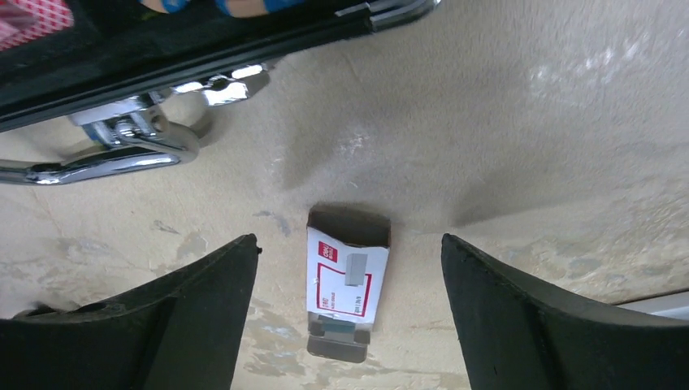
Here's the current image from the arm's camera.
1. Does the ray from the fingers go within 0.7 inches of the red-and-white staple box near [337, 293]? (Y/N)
N
